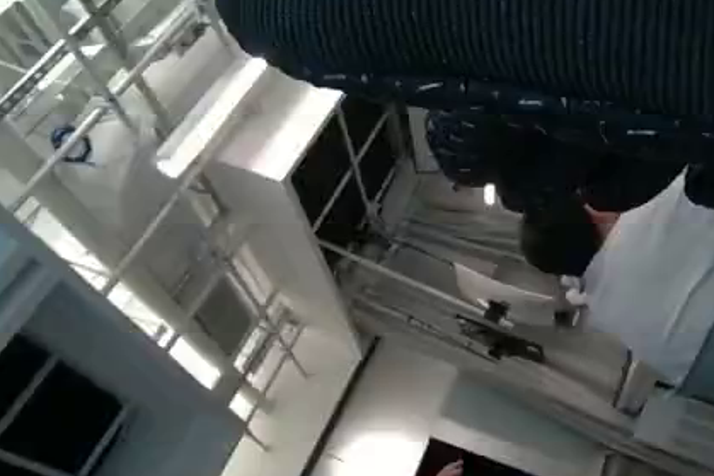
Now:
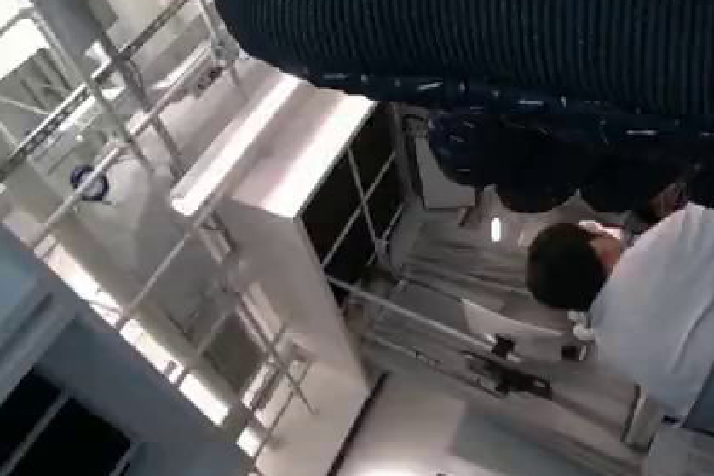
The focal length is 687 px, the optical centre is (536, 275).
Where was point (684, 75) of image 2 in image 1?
on the gripper
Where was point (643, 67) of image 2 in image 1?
on the gripper
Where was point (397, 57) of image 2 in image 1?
on the gripper
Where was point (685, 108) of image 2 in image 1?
on the gripper
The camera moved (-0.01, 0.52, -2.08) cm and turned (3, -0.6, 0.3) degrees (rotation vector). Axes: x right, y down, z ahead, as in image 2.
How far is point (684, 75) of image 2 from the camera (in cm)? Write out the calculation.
Same point in image 1: it moves with the camera, so can't triangulate
Depth ~ 6.7 cm
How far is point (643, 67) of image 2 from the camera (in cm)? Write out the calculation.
Same point in image 1: it moves with the camera, so can't triangulate
Depth ~ 6.8 cm
